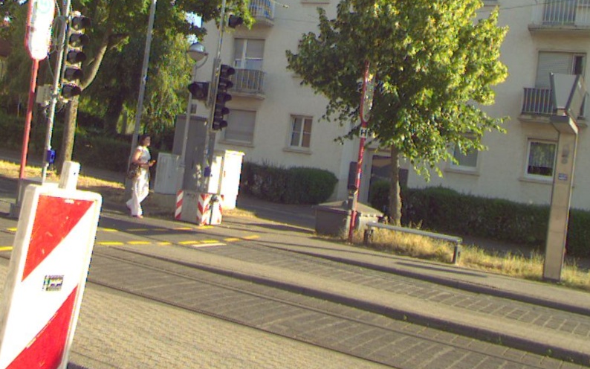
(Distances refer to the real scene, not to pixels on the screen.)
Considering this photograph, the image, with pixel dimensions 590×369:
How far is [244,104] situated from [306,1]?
4.75 m

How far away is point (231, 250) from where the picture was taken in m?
12.3

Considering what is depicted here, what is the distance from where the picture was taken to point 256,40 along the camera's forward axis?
30.3 m

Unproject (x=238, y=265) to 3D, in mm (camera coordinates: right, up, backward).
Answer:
(-779, -1054, -9946)

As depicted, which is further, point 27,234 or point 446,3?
point 446,3

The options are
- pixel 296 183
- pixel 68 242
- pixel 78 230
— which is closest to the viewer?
pixel 68 242

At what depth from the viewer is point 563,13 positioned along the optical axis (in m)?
25.4

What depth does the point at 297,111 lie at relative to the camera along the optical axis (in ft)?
96.0

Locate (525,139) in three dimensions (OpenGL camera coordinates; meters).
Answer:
(7.78, 1.51, -25.69)

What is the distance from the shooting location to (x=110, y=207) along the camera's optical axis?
15.8m

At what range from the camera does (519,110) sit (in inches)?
1016

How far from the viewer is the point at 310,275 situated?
10254mm

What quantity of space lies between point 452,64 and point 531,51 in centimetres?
1141

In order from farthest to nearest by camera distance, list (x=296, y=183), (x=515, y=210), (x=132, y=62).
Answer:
1. (x=132, y=62)
2. (x=296, y=183)
3. (x=515, y=210)

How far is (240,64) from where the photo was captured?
99.9ft

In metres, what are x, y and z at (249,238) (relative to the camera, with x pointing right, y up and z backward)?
(-0.91, -1.00, -14.23)

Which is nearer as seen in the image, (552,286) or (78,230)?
(78,230)

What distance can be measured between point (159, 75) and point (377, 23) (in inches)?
1173

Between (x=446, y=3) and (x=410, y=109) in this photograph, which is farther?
(x=410, y=109)

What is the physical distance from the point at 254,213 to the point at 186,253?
1012cm

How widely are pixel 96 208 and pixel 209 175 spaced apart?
254cm

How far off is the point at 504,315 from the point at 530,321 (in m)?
0.33

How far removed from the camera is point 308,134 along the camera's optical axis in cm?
2926
